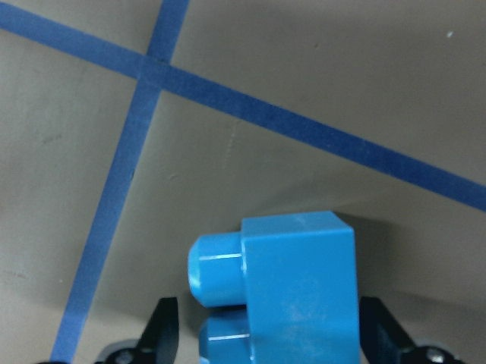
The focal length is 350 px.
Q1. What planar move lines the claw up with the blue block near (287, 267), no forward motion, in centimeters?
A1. right: 0.2, up: 3.3

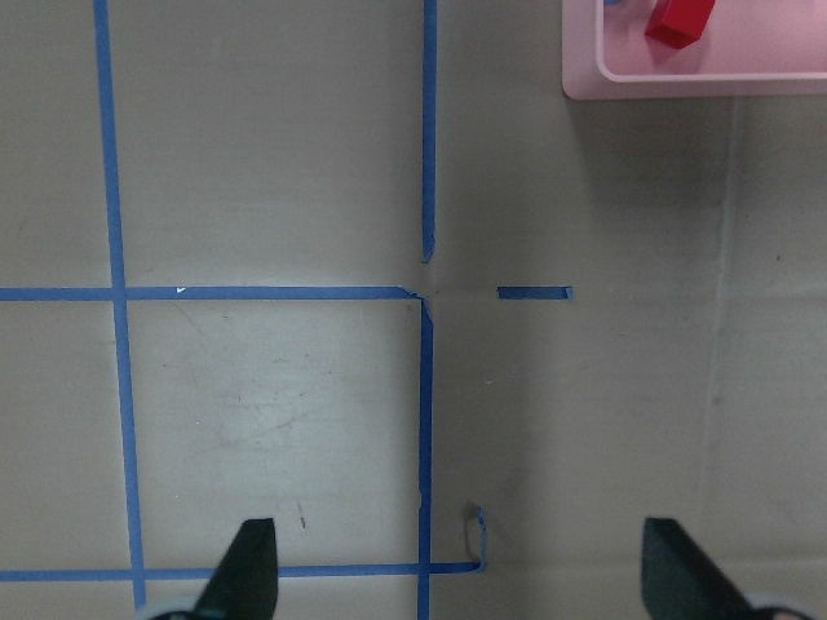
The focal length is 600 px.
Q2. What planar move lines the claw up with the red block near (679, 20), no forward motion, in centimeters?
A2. right: 17.3, up: 23.5

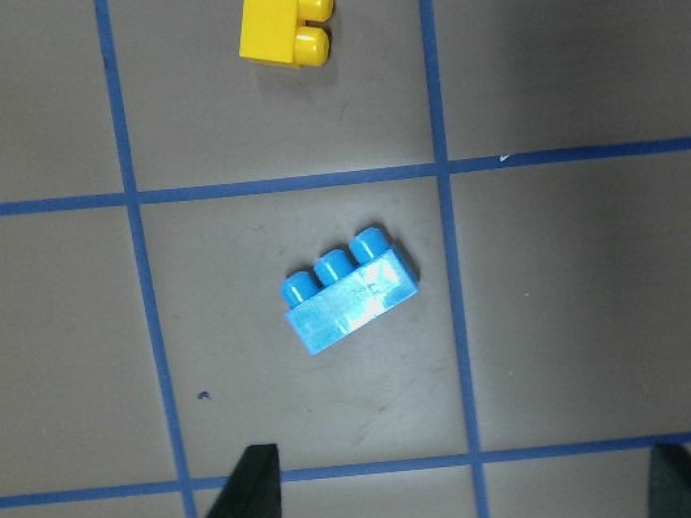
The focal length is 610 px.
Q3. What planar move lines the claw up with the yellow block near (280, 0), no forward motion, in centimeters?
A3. left: 11.2, up: 19.1

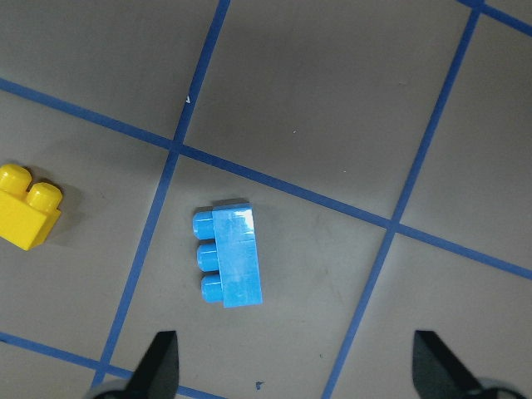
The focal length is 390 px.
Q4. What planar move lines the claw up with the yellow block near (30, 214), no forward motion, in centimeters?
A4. left: 22.8, up: 2.5

